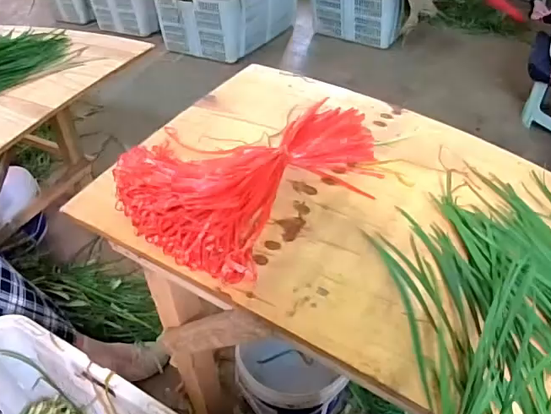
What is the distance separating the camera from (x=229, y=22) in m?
2.305

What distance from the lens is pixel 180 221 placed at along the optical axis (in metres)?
0.556

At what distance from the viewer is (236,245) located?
0.560 metres

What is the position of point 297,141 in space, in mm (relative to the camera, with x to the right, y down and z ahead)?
(31, -88, 693)

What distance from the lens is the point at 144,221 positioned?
553mm

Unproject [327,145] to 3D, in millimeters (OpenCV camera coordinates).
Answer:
(71, -85, 703)

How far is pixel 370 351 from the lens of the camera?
19.04 inches

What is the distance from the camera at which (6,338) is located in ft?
2.721

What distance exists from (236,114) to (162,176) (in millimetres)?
266

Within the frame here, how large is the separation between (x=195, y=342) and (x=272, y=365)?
0.529 meters

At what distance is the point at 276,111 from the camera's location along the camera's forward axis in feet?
2.668

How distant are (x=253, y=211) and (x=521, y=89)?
2.564 metres

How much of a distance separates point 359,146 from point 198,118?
259mm

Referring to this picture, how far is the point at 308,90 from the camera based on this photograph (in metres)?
0.876

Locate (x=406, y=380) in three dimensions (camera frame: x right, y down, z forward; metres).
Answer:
(0.127, 0.156, 0.460)

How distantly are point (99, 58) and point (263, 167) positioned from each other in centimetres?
58.9

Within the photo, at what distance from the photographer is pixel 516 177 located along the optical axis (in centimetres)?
70.2
